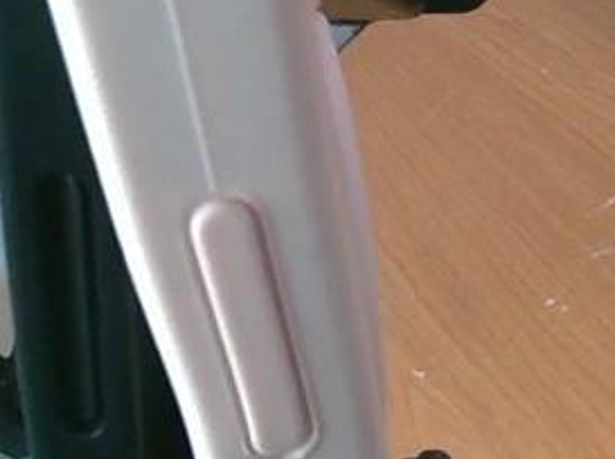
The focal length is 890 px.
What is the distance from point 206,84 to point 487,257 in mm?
466

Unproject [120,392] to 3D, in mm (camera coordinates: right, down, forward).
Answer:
(-15, 13, 73)

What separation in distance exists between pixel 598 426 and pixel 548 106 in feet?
0.711

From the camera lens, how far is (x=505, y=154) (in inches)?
21.27

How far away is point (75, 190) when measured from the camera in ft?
0.222

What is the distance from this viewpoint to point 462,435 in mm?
445

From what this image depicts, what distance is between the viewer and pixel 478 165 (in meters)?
0.551

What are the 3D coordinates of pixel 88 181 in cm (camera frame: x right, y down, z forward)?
(-1.6, -0.4, 6.7)

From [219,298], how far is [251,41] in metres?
0.017

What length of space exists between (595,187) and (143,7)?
459mm

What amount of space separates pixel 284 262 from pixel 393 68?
25.30 inches

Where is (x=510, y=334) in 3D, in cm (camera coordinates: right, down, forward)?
(10.6, 5.4, 46.0)

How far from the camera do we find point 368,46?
2.389ft

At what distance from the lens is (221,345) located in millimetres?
59

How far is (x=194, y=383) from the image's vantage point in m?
0.060

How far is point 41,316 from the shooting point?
7.1 centimetres

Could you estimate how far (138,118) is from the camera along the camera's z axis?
0.051m
